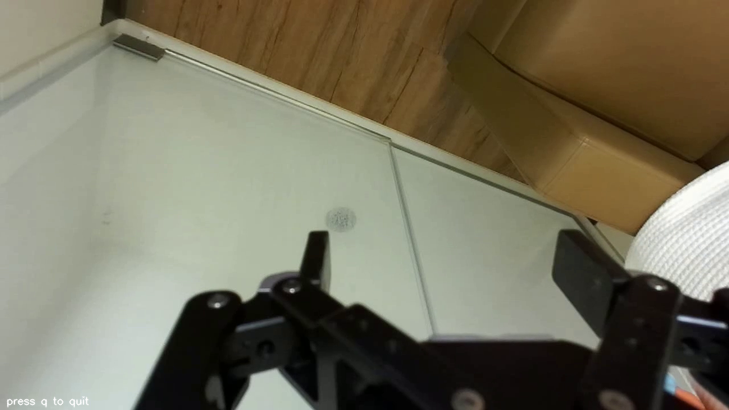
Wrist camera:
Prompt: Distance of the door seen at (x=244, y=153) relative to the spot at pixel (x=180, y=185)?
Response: roughly 19.4 cm

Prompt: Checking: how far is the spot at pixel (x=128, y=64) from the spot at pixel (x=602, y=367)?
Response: roughly 114.9 cm

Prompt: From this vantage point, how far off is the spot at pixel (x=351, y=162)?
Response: roughly 110.4 cm

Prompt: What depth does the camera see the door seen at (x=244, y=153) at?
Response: roughly 92.2 cm

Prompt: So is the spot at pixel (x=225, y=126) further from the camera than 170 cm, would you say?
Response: no

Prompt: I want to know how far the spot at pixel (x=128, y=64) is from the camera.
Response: roughly 98.4 cm

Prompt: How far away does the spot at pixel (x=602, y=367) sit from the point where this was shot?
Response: roughly 7.7 cm

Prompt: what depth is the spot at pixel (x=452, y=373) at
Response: roughly 7.6 cm

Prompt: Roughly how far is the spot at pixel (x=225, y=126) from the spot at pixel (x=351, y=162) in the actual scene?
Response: roughly 32.4 cm

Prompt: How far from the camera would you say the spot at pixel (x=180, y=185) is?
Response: roughly 75.9 cm

